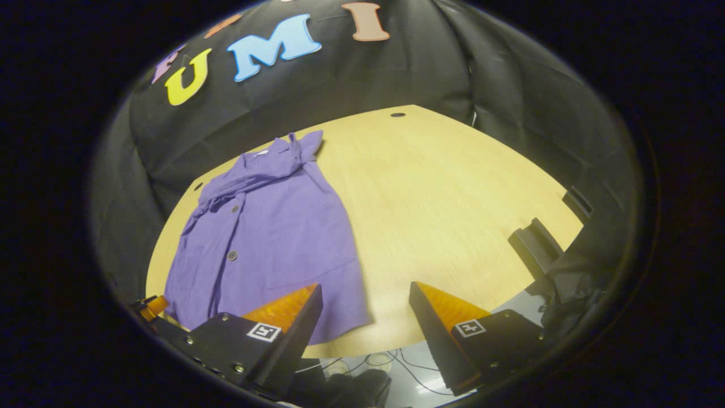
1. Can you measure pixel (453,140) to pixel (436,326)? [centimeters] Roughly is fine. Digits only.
41
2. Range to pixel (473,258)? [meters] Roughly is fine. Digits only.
0.16
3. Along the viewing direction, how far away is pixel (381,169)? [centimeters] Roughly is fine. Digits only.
32
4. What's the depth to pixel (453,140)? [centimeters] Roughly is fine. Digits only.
35
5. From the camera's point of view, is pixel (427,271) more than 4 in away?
yes
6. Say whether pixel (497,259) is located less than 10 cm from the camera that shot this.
no
